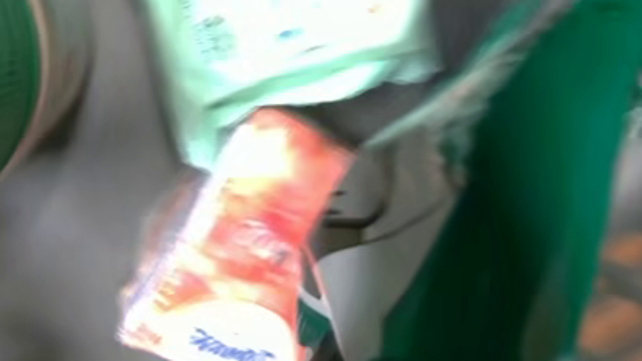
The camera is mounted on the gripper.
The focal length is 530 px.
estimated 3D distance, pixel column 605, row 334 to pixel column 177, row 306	123 mm
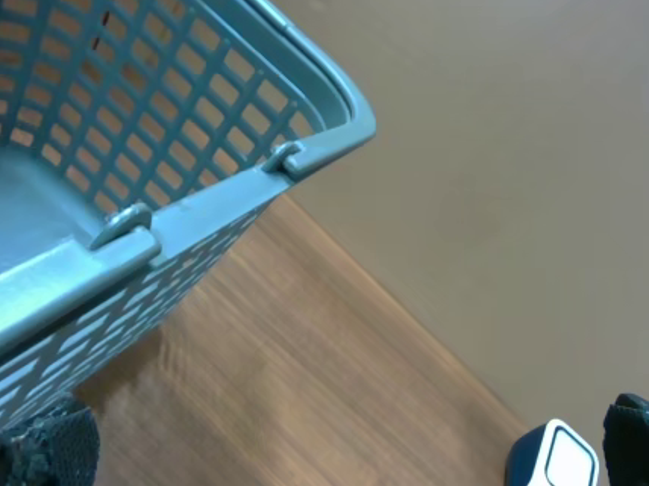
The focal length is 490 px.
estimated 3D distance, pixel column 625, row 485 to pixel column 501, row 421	673 mm
